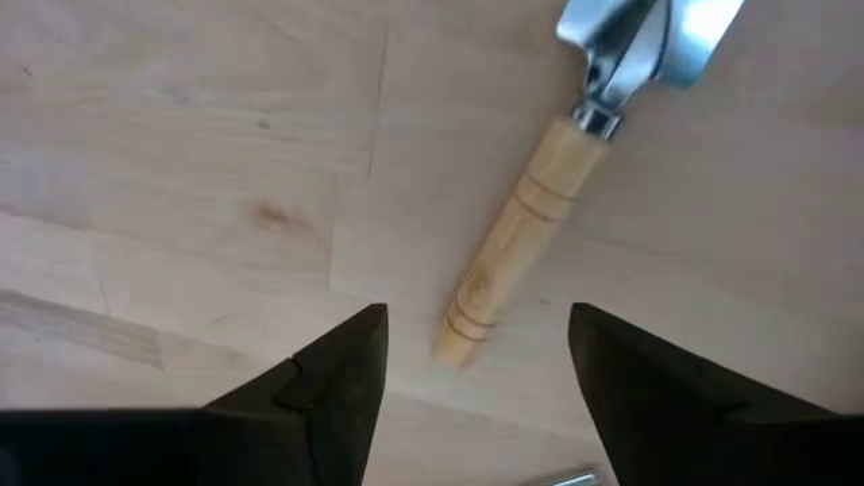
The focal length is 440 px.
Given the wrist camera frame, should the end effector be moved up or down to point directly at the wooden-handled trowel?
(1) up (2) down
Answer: 1
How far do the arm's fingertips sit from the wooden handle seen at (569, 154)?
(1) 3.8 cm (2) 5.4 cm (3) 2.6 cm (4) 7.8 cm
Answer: 2
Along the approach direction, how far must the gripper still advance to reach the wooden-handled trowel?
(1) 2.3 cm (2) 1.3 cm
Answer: 1
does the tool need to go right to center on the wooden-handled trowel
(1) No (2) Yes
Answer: 2
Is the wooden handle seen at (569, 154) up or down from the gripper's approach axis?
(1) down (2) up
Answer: 2
